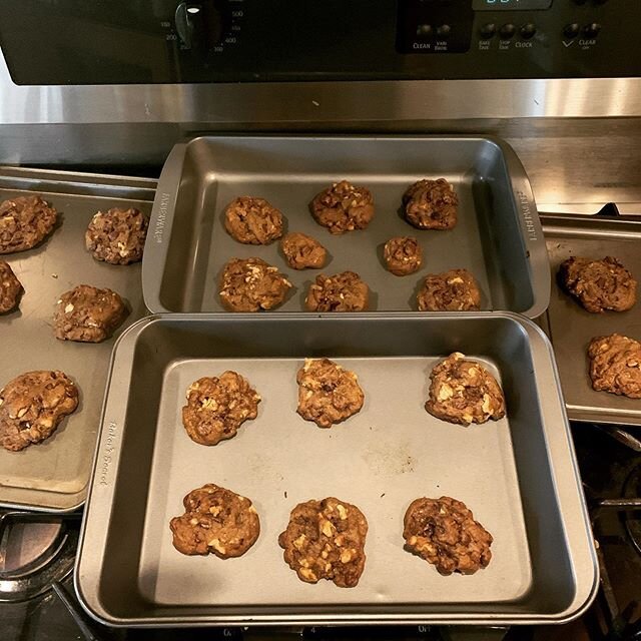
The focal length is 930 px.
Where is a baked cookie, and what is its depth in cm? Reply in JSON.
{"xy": [215, 523], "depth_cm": 68.5}
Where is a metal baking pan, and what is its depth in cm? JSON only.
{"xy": [336, 465], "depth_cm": 73.1}
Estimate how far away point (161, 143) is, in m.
0.845
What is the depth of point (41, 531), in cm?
70.4
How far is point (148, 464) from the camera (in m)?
0.726
